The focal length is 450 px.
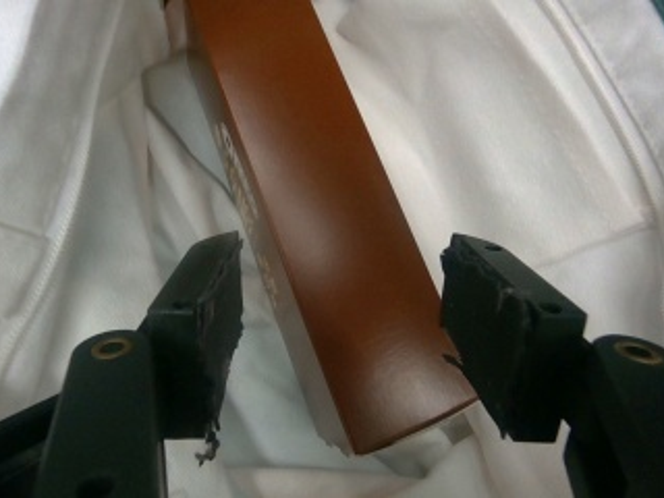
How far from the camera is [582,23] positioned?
18.4cm

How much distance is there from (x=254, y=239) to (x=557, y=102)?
0.445ft

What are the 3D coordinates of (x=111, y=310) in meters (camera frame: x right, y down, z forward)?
(-0.079, 0.022, 0.156)

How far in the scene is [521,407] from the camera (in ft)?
0.26

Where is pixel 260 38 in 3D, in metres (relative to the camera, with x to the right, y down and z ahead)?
(-0.027, -0.079, 0.167)

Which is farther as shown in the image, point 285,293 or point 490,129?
point 490,129

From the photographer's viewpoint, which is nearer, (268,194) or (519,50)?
(268,194)

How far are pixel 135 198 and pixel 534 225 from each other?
0.17m

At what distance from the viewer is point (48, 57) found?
110 mm

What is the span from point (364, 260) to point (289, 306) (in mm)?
31

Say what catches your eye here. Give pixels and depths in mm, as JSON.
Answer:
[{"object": "box", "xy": [316, 187], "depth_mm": 158}]

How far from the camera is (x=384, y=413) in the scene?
145 mm

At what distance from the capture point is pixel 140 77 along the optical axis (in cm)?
19.6

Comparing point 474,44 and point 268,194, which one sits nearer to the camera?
point 268,194

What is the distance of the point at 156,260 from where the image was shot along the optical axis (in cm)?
17.7

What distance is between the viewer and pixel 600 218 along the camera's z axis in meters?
0.20

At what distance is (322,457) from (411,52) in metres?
0.19

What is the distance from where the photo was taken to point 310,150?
16.1cm
